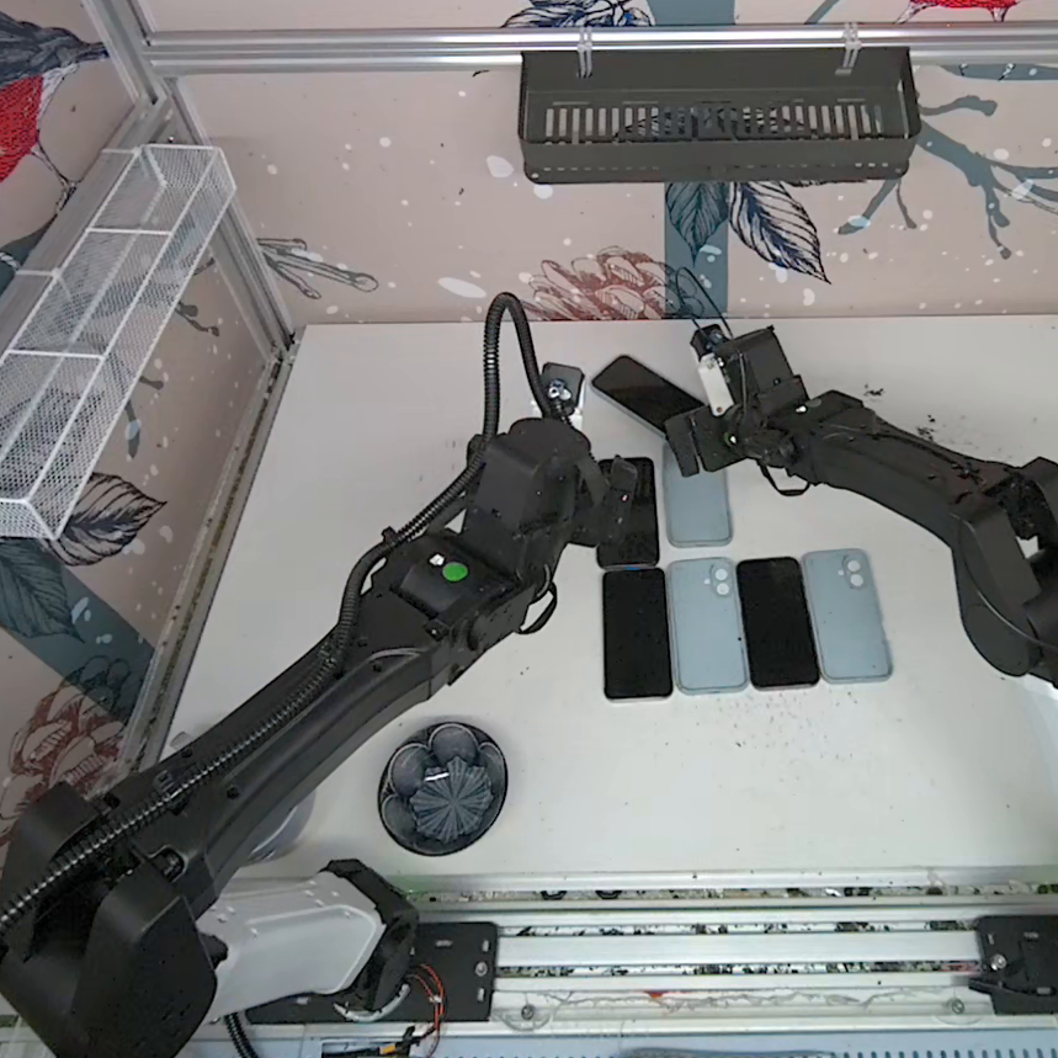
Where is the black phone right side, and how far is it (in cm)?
(772, 601), 96.9 cm
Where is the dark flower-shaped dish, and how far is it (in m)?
(441, 788), 0.837 m
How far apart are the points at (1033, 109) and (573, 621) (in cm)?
79.1
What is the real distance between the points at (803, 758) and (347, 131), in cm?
86.6
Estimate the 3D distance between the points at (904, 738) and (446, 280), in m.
0.819
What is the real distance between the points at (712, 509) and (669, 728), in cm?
26.2
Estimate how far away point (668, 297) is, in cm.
126.2
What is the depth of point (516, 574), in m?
0.594
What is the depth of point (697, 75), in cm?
96.7
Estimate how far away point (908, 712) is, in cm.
90.5
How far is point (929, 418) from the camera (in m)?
1.149
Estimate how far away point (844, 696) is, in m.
0.907
